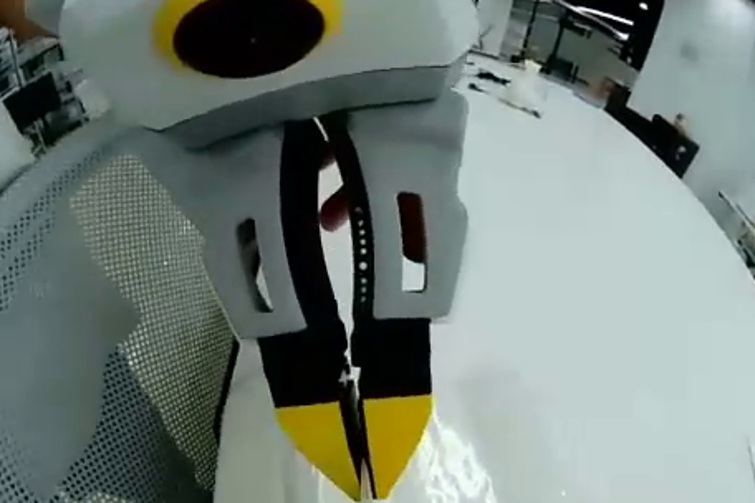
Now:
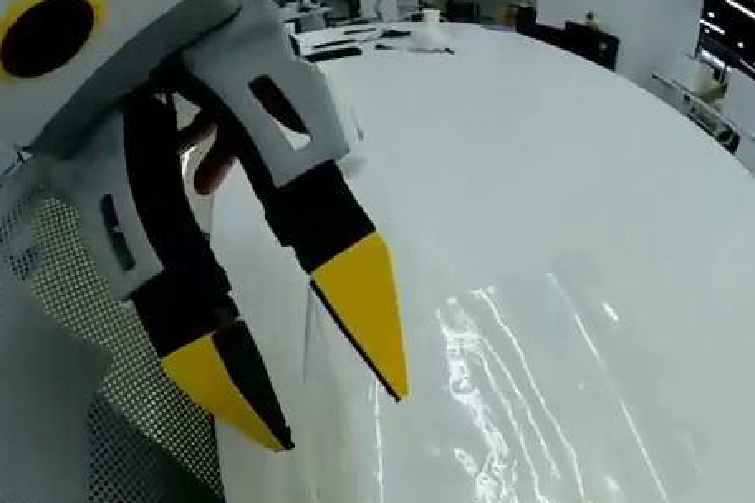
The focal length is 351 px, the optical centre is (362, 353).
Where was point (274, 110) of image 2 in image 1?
moved
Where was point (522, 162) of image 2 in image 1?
[562, 261]
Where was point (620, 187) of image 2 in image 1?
[641, 311]
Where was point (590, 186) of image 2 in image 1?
[615, 302]
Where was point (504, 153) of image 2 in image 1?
[550, 246]
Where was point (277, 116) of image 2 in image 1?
moved
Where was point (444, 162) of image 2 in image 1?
[493, 240]
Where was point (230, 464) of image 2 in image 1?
[229, 456]
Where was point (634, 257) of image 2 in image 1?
[628, 383]
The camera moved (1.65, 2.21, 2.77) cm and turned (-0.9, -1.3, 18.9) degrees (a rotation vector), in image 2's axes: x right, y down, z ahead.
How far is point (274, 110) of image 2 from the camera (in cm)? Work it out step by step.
In image 1: it moved, so can't triangulate
Estimated depth ≈ 7.7 cm
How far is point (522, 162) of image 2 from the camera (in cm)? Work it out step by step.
In image 1: (562, 261)
Lens distortion: too large to triangulate
Estimated depth ≈ 27.8 cm
